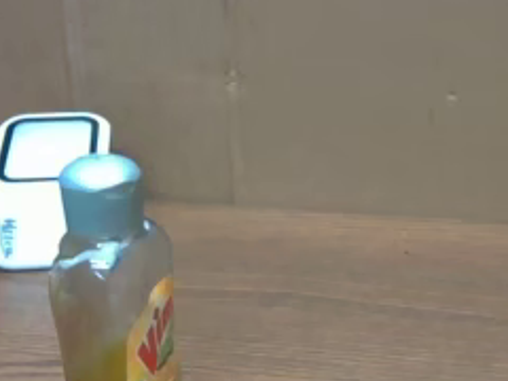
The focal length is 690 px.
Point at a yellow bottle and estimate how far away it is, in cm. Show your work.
Pixel: (113, 305)
Opposite edges: (59, 343), (173, 331)
Size in the image = √((173 − 59)² + (343 − 331)²) = 115 px
True size ≈ 4.7 cm
Distance from the camera = focal length × true size ÷ size in the image = 690 × 4.7 ÷ 115 = 28.2 cm
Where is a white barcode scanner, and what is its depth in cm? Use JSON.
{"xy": [43, 140], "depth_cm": 54.7}
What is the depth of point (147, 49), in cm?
59.8
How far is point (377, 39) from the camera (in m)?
0.57
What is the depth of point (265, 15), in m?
0.57
